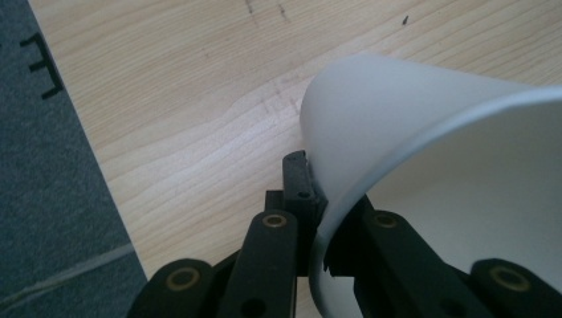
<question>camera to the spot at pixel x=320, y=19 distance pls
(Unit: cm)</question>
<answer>20.7 centimetres</answer>
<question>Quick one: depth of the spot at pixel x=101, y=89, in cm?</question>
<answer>21.0 centimetres</answer>
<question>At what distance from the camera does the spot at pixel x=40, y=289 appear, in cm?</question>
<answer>84.1 centimetres</answer>
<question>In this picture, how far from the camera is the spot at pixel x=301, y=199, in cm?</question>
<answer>7.9 centimetres</answer>
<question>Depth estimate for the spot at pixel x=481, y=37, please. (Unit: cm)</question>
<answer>20.2 centimetres</answer>
